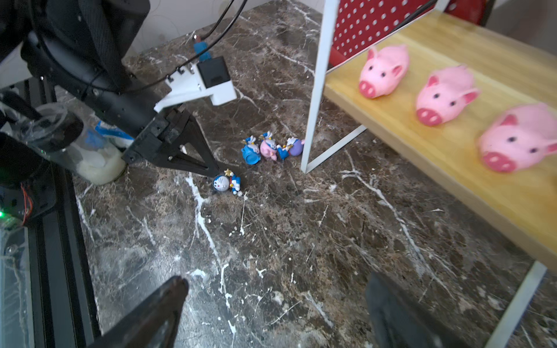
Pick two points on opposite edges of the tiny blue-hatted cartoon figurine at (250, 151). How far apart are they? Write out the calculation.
Physical size ≈ 4.7 cm
Endpoints: (247, 138), (254, 164)
Size in the image = √((254 − 247)² + (164 − 138)²) = 27 px
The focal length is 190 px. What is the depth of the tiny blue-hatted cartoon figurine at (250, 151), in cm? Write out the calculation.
Depth = focal length × physical size ÷ size in the image = 190 × 4.7 ÷ 27 = 33.1 cm
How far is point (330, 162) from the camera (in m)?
0.333
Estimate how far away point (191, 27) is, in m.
0.610
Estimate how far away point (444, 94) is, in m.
0.138
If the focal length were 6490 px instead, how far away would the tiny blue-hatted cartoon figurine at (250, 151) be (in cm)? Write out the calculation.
Depth = focal length × physical size ÷ size in the image = 6490 × 4.7 ÷ 27 = 1129.7 cm
